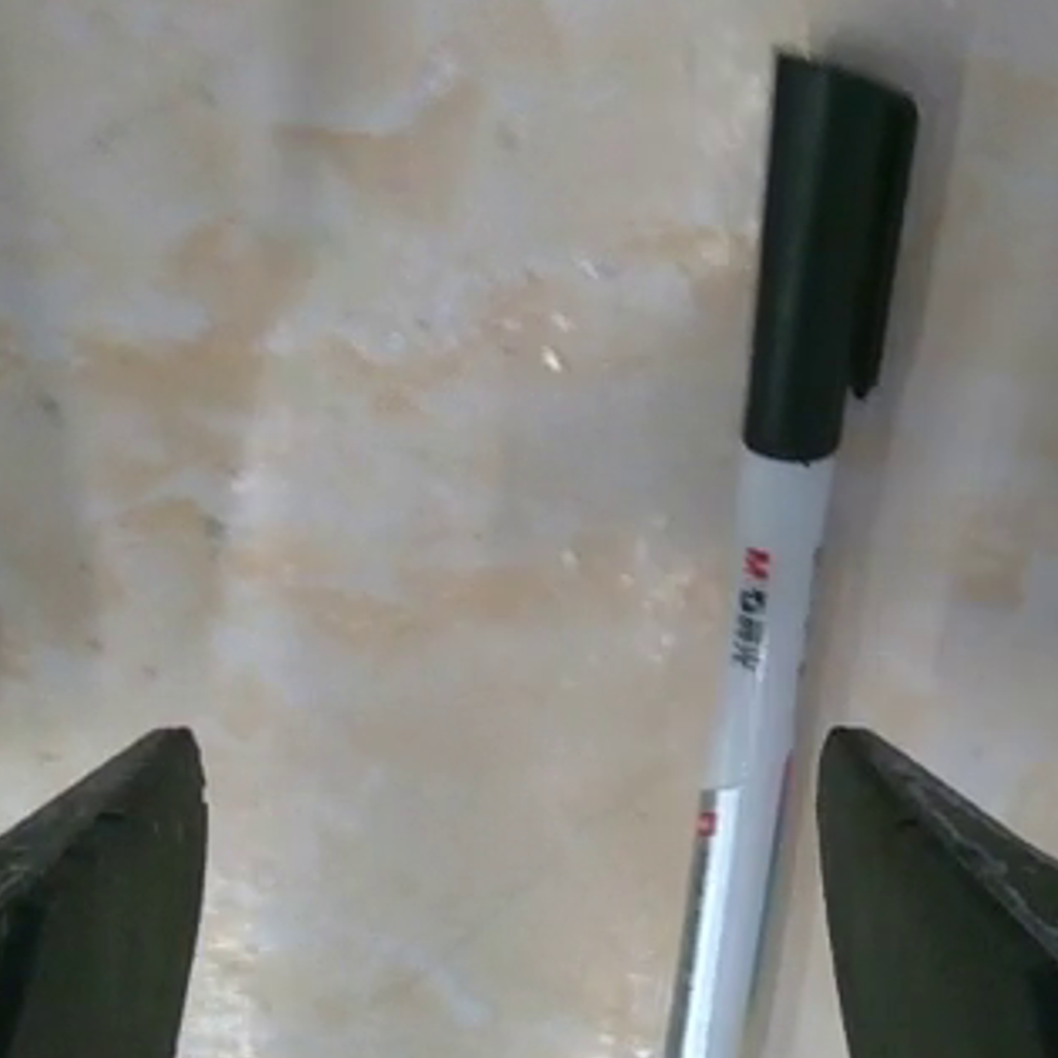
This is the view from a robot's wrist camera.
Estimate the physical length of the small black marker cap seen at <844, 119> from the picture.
I'd say 0.04 metres.
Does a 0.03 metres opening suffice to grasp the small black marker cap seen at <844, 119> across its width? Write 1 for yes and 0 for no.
1
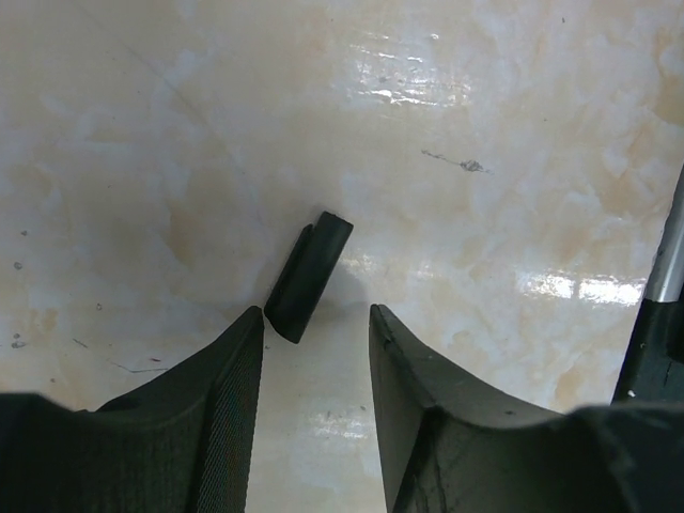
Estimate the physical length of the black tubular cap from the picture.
I'd say 0.04 metres.
